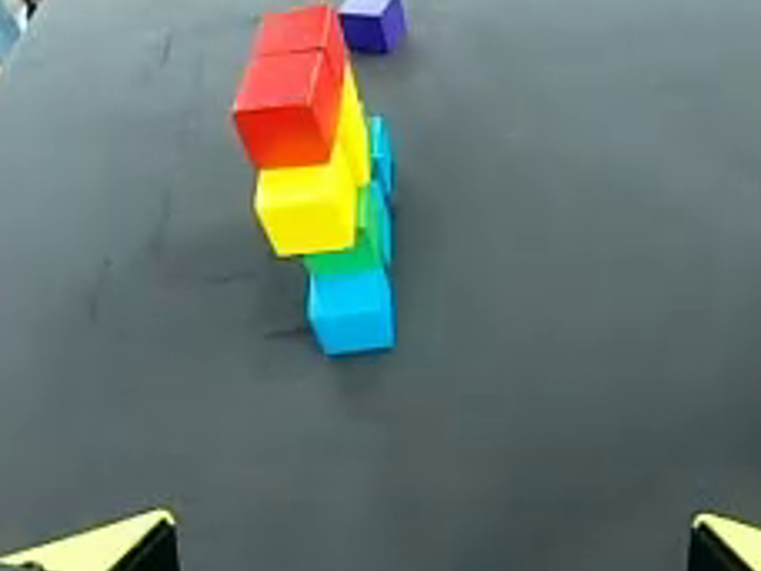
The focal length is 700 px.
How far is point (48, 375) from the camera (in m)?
0.326
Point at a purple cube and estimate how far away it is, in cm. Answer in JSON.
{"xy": [372, 18], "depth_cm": 41.6}
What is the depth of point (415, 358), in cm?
30.6
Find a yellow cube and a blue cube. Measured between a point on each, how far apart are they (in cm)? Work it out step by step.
Yellow cube: at (312, 202), depth: about 24.9 cm
Blue cube: at (348, 305), depth: about 28.8 cm
Offset across the image: about 4.0 cm
Depth offset = 28.8 - 24.9 = 3.9 cm
Distance = sqrt(offset across the image^2 + depth offset^2) = sqrt(4.0^2 + 3.9^2) = 5.6 cm
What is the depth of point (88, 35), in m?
0.524
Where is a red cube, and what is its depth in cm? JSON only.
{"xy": [288, 95], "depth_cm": 23.8}
